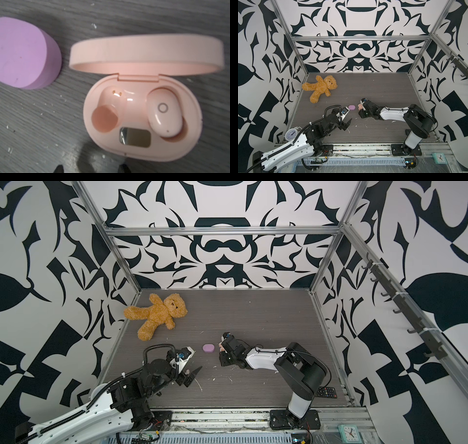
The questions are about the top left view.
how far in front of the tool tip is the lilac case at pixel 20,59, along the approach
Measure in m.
Counting only the direction the gripper points, the lilac case at pixel 20,59 is ahead of the jaw tips by 0.03m.
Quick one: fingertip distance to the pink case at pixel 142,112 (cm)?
The straight-line distance between the gripper tips and the pink case at pixel 142,112 is 5cm.
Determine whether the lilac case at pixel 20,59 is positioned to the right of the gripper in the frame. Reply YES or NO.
NO
